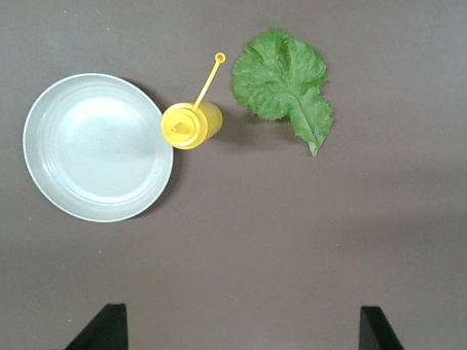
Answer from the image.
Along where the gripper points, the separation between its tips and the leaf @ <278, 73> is 14.5 inches.
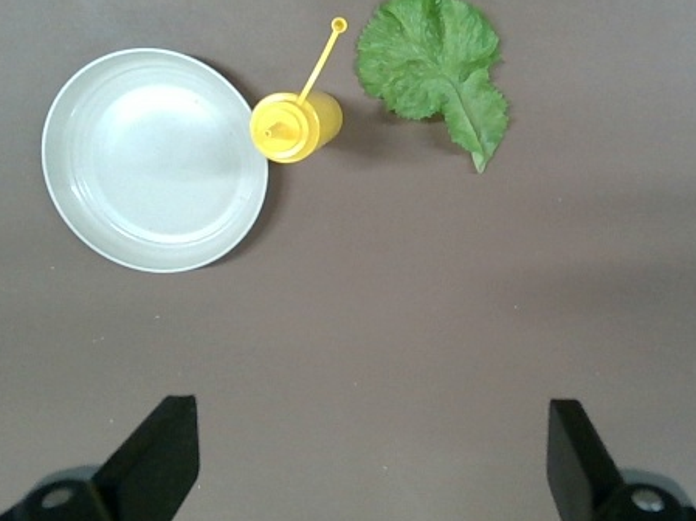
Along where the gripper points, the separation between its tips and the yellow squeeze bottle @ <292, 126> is 9.6 inches.
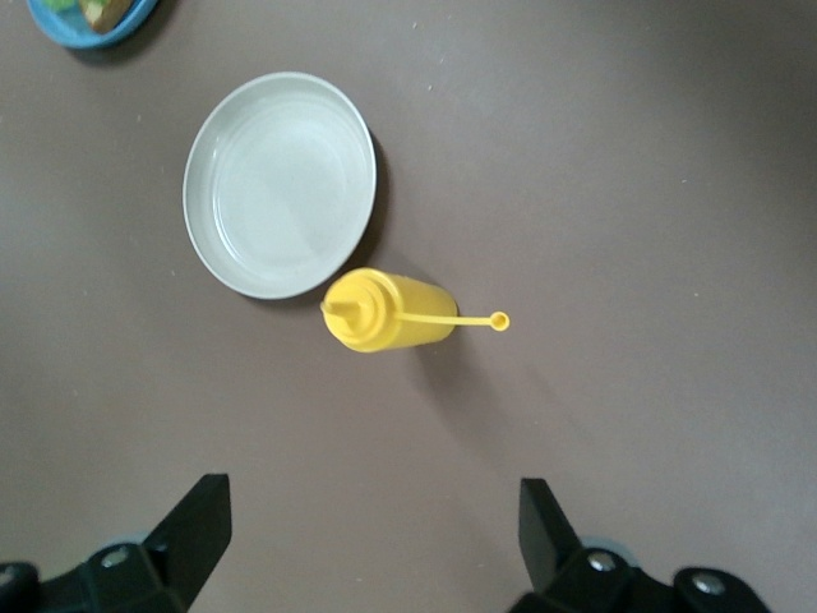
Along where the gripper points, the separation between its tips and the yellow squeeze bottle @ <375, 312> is 4.3 inches.
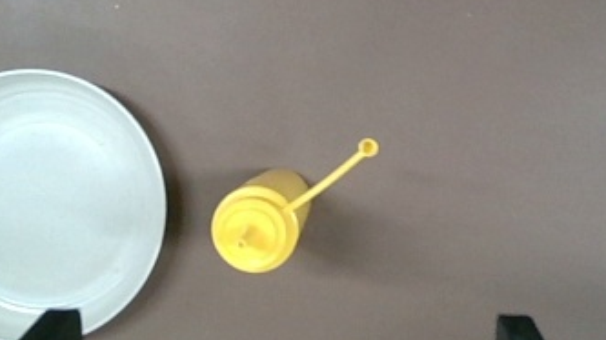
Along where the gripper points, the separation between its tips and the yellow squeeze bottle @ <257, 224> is 8.4 inches.
